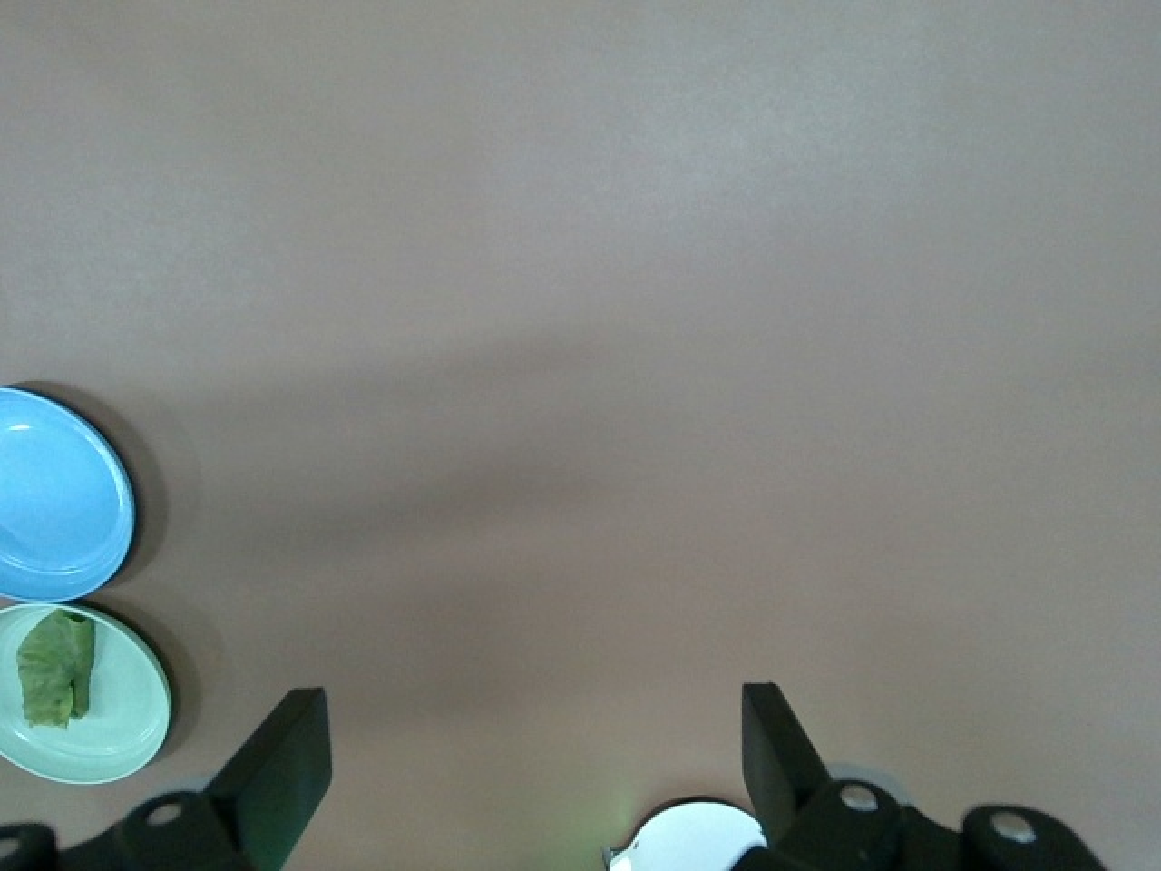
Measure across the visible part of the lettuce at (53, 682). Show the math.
Physical size: about 10.7 cm
Edge pixels: (51, 726), (58, 610)
Size in the image = sqrt((58 - 51)^2 + (726 - 610)^2) = 116 px
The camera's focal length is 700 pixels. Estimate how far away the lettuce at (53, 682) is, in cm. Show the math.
Depth = focal length * physical size / size in the image = 700 * 10.7 / 116 = 64.6 cm
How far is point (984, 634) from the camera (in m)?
0.631
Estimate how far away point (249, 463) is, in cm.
61.1
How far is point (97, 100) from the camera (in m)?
0.531
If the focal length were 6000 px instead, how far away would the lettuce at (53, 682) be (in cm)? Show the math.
Depth = focal length * physical size / size in the image = 6000 * 10.7 / 116 = 553.4 cm
